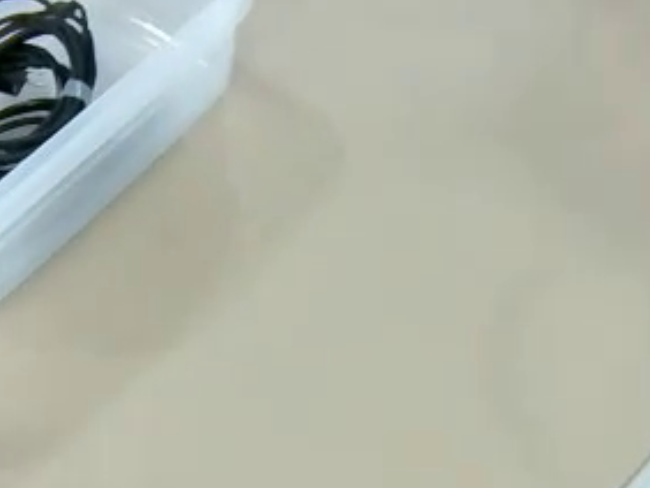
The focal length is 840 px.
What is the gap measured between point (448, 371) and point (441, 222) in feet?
0.357

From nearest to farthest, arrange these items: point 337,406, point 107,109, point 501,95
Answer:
point 107,109 → point 337,406 → point 501,95

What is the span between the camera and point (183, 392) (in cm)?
50.1

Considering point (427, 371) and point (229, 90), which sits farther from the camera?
point (229, 90)

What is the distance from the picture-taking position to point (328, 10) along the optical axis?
66.9cm

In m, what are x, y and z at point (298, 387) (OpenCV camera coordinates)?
(-0.016, 0.088, 0.507)

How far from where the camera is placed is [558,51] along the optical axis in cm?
66.4

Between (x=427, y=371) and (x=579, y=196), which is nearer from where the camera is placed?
(x=427, y=371)

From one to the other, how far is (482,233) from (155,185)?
0.228 meters

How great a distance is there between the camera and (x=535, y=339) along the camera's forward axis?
535 millimetres

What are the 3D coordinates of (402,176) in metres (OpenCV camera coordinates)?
(0.055, -0.049, 0.590)

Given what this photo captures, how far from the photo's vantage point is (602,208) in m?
0.590

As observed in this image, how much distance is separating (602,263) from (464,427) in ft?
0.530

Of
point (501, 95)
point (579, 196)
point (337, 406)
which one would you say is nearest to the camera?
point (337, 406)

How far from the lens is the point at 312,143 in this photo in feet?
1.968

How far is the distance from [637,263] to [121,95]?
1.197ft

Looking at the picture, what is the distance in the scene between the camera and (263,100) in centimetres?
61.8

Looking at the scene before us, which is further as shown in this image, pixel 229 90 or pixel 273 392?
pixel 229 90

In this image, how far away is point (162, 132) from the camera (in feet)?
1.850

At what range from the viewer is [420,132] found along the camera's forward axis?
0.611m

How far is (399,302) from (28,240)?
0.788ft

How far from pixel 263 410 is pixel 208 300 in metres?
0.083

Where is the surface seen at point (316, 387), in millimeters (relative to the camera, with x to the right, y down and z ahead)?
(-4, 88, 508)
